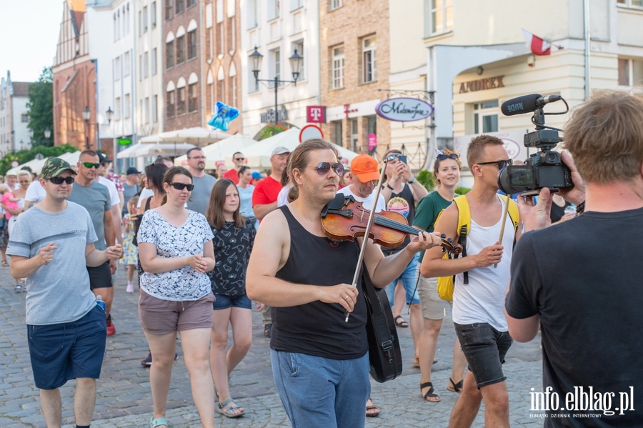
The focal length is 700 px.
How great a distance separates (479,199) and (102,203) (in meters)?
4.33

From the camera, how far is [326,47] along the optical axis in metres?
25.5

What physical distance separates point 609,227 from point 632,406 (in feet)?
1.80

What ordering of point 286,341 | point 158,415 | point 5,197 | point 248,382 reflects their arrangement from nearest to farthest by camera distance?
1. point 286,341
2. point 158,415
3. point 248,382
4. point 5,197

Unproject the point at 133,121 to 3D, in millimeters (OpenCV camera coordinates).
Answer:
(-13055, -6441, 48719)

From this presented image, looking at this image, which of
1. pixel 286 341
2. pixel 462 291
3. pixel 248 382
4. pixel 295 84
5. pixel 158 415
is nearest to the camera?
pixel 286 341

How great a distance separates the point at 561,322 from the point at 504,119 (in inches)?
686

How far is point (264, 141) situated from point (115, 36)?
4023 centimetres

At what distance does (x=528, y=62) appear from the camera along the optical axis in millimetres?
17875

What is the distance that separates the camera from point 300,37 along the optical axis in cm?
2720

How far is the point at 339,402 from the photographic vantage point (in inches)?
129

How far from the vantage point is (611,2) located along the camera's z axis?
56.6 ft

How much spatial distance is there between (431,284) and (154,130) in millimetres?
40664

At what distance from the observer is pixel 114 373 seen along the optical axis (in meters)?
6.70

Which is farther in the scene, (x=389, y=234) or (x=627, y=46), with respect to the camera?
(x=627, y=46)

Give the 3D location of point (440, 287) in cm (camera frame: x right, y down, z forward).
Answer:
(79, 49, 467)

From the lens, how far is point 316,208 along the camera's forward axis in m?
3.38

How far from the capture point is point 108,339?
814cm

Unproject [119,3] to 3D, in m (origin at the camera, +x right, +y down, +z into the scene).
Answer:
(-14.89, -15.55, 51.84)

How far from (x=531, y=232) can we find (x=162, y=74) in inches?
1680

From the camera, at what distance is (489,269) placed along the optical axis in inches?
167

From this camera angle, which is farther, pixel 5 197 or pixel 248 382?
pixel 5 197

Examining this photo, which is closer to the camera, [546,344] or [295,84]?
[546,344]
